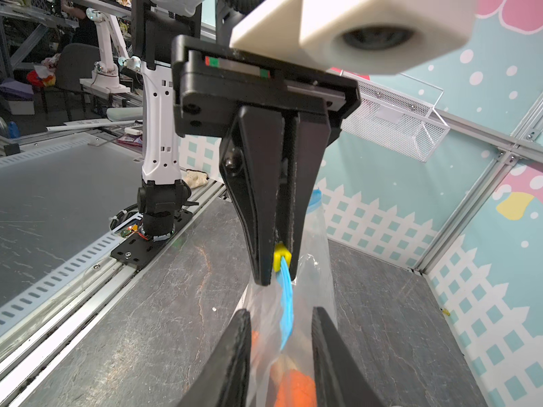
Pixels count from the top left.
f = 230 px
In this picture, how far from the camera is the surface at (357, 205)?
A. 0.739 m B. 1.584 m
A
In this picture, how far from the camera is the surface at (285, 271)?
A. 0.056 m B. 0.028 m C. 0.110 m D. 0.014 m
C
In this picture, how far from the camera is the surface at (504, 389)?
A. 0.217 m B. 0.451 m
B
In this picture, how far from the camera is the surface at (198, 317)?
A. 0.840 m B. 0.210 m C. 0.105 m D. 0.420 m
D
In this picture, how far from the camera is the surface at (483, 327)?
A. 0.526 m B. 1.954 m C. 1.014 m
A
